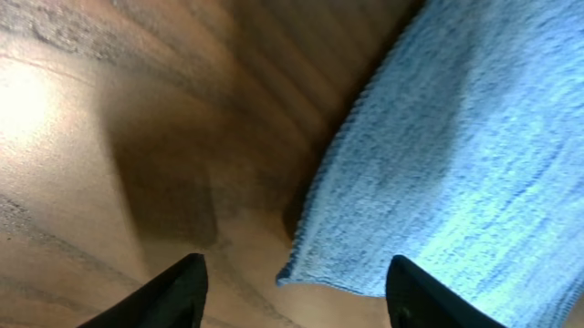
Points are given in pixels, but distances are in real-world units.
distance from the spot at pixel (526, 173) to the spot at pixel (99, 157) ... 0.191 meters
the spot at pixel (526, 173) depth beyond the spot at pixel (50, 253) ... 0.067 meters
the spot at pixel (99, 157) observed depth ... 0.081 meters
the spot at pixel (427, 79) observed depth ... 0.108 meters
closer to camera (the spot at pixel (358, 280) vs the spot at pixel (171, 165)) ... the spot at pixel (171, 165)
